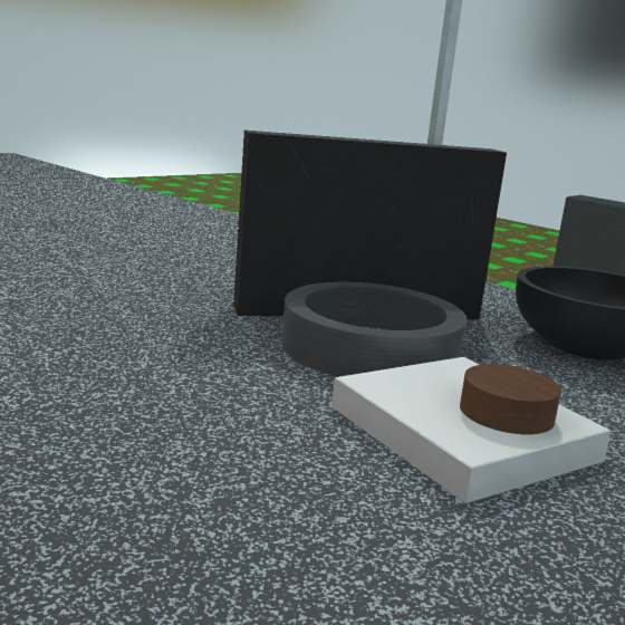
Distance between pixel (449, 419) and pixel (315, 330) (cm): 9
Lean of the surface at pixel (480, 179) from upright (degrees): 0
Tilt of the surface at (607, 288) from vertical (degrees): 8
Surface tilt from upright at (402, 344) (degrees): 0
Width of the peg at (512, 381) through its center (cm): 4
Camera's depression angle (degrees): 17
